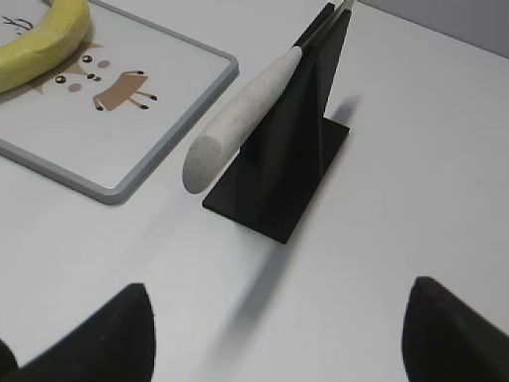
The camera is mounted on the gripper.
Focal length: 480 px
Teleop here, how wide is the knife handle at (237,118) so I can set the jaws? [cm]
About 2.1 centimetres
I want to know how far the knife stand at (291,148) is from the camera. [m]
About 0.396 metres
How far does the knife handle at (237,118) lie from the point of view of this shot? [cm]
About 26.0 centimetres
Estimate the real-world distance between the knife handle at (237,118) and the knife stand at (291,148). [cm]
About 13.9 centimetres
